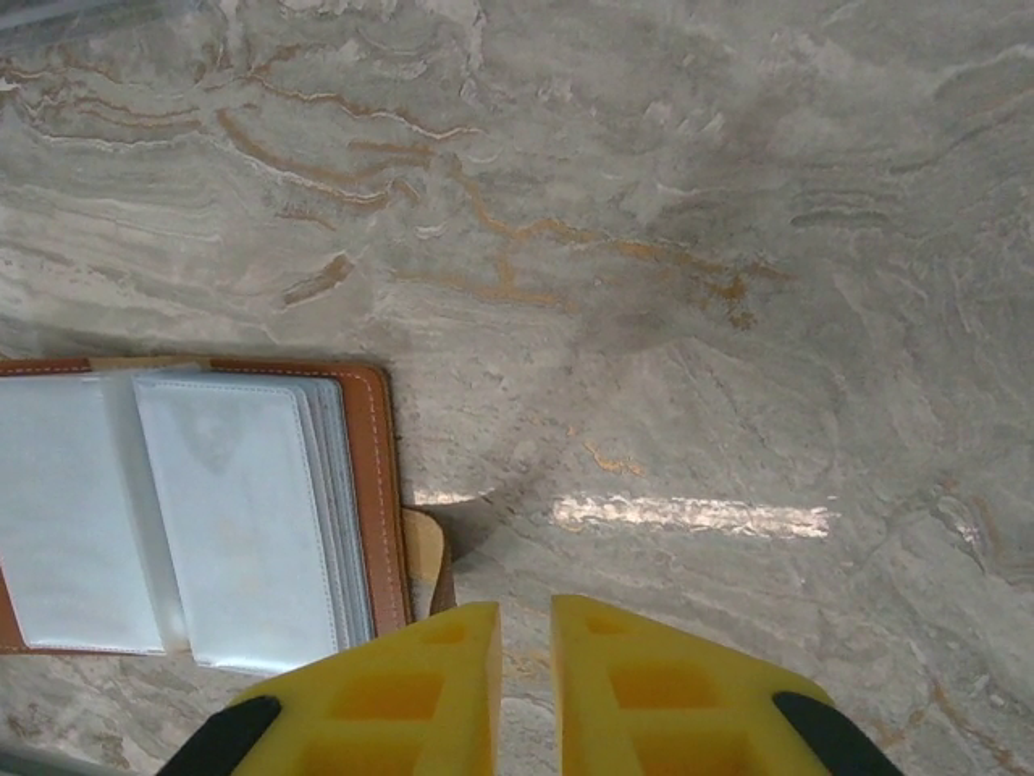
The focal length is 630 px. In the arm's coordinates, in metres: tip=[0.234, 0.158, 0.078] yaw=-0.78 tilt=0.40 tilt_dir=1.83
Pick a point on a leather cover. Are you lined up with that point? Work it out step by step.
Leather cover: at (385, 529)
Spot straight below the gripper: (616, 471)
Error right in the picture ≈ -0.062 m
Error up in the picture ≈ -0.022 m
Picture right, in the arm's axes = (cos(yaw), sin(yaw)) = (cos(-0.78), sin(-0.78)) = (0.711, -0.703)
Picture up, in the arm's axes = (-sin(yaw), cos(yaw)) = (0.703, 0.711)
Move = error right · picture right + error up · picture up = -0.062 · (0.711, -0.703) + (-0.022) · (0.703, 0.711) = (-0.060, 0.028) m
New position = tip + move = (0.234, 0.158) + (-0.060, 0.028) = (0.174, 0.186) m
Distance to move = √((-0.060)² + 0.028²) = 0.066 m
Lined up (within 0.02 m)? 0.066 ≥ 0.02, so no
